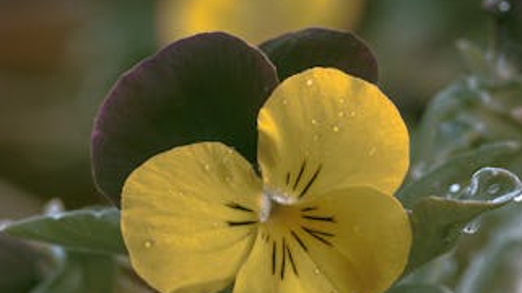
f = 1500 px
- depth to the dark purple petal pair at (205, 96): 16.7 cm
- closer to camera (point (186, 218) vs point (500, 30)): point (186, 218)
- Euclidean distance the yellow petal at (319, 264) to the yellow pansy flower at (280, 212): 0.7 cm
- the yellow pansy flower at (280, 212) distance from viewpoint: 16.8 cm
- sensor-to-yellow petal at (319, 264) distance: 16.6 cm
- point (249, 80) depth value: 16.6 cm
